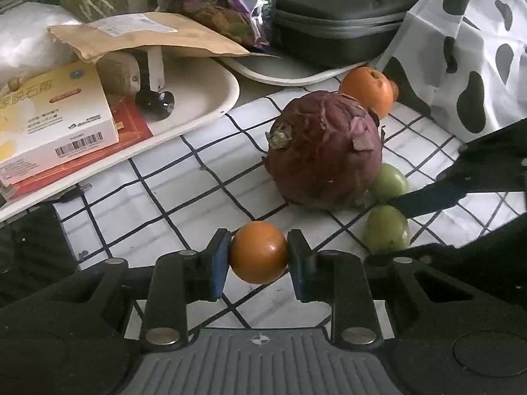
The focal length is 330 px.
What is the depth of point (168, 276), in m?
0.088
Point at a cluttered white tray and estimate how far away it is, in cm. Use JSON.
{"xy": [206, 90], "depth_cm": 31.2}
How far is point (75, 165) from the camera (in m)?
0.231
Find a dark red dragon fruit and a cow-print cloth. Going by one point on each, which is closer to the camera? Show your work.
Dark red dragon fruit: at (323, 161), depth ≈ 18.9 cm
Cow-print cloth: at (484, 54), depth ≈ 27.6 cm
Depths: 18.9 < 27.6
Answer: dark red dragon fruit
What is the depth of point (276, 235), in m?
0.142
